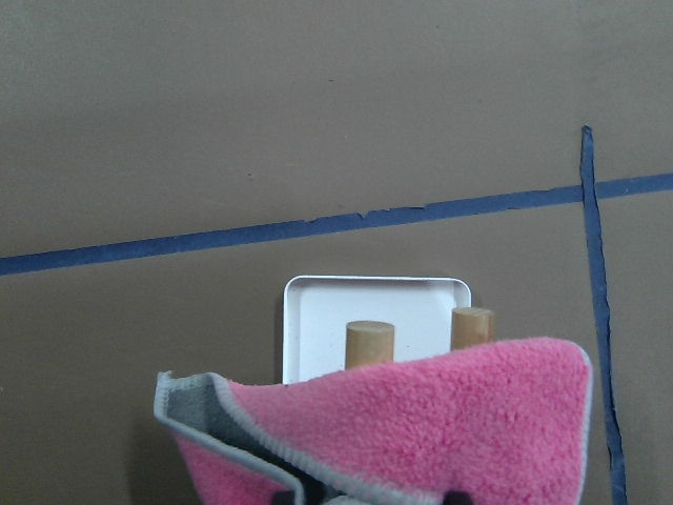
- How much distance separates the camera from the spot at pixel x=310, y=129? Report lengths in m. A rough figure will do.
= 0.28
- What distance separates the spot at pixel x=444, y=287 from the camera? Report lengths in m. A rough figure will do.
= 0.29
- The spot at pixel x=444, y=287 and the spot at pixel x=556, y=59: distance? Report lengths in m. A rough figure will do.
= 0.15
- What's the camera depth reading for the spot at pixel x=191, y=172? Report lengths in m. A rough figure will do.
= 0.28
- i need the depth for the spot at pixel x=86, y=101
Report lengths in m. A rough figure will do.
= 0.28
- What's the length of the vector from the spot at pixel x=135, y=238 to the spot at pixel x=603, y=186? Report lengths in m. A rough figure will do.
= 0.27
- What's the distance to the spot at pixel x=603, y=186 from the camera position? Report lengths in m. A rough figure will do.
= 0.29
